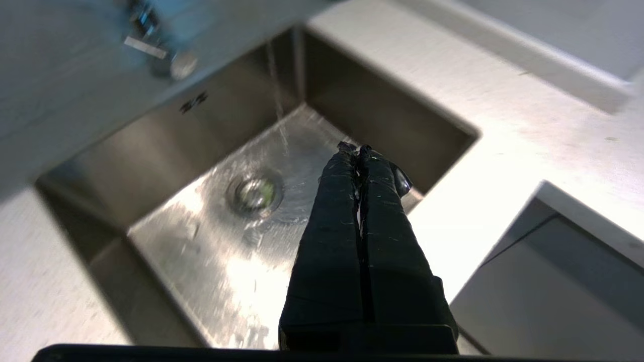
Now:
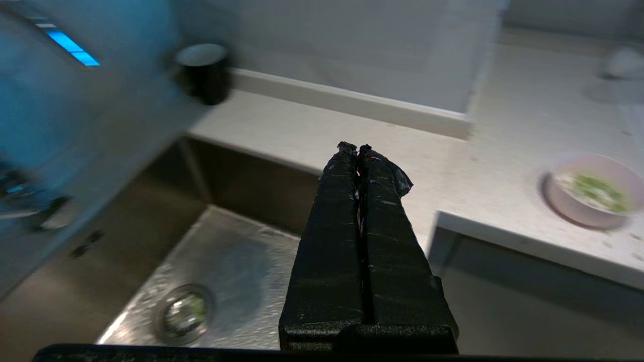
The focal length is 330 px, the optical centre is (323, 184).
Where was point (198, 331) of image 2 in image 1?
[262, 213]
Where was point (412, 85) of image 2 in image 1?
[575, 30]
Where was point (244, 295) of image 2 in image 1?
[311, 196]
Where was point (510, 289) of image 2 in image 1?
[581, 287]
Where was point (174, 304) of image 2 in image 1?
[248, 183]
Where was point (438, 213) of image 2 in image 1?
[544, 183]
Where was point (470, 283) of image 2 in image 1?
[537, 265]
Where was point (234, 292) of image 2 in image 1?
[303, 191]
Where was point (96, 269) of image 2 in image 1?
[195, 128]
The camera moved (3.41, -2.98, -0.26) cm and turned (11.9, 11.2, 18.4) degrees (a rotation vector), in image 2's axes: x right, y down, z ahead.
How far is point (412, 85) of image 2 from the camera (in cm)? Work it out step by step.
Match in image 1: (575, 30)
Lens distortion: small
Without the rotation = (575, 30) rotated by (-11.9, -11.2, -18.4) degrees = (432, 68)
Parallax in x = 432 - 412 = 20 px
Pixels from centre = 432 - 323 = 109 px
Depth = (focal length * move right - pixels from centre * move ahead) / parallax = (330 * 3.41 - 109 * (-0.26)) / 20 = (1125.3 - (-28.34)) / 20 = 1153.64 / 20 = 57.7 cm
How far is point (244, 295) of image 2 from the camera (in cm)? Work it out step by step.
Match in image 1: (311, 196)
Lens distortion: small
Without the rotation = (311, 196) rotated by (-11.9, -11.2, -18.4) degrees = (261, 281)
Parallax in x = 261 - 244 = 17 px
Pixels from centre = 261 - 323 = -62 px
Depth = (focal length * move right - pixels from centre * move ahead) / parallax = (330 * 3.41 - (-62) * (-0.26)) / 17 = (1125.3 - 16.12) / 17 = 1109.18 / 17 = 65.2 cm
